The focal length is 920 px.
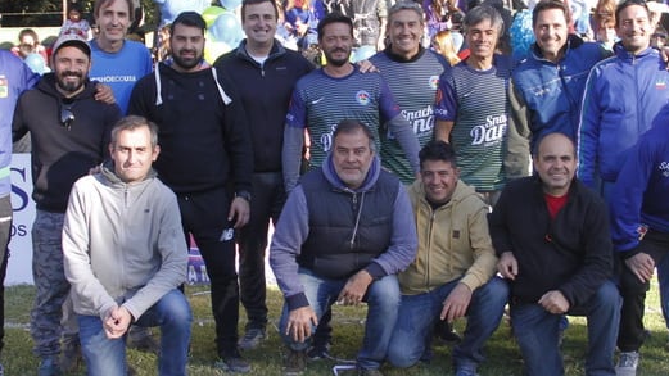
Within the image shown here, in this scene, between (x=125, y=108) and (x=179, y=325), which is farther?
(x=125, y=108)

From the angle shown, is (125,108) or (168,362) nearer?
(168,362)

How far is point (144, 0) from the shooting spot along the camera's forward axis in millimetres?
19558

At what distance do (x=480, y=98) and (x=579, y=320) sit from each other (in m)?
1.87

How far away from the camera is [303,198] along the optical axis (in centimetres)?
472

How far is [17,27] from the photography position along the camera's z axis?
18.7 metres

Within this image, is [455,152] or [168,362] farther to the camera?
[455,152]

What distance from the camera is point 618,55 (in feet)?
16.7

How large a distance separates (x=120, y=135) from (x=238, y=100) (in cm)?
85

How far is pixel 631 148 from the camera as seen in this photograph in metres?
5.08

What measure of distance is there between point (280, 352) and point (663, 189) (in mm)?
2329

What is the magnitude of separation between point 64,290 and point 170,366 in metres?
0.84

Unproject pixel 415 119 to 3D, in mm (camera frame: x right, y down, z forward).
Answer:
(466, -392, 5269)

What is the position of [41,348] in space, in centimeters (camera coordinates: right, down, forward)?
(-151, 83, 476)

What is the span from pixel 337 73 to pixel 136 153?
52.0 inches

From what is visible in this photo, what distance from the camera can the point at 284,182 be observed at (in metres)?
5.24

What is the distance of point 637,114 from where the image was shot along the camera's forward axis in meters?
5.08

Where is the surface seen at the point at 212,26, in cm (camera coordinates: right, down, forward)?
(-150, -200, 1128)

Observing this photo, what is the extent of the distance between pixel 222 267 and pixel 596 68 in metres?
2.35

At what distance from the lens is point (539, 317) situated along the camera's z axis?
4.73 metres

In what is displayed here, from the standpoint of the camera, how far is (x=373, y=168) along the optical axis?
15.5 feet
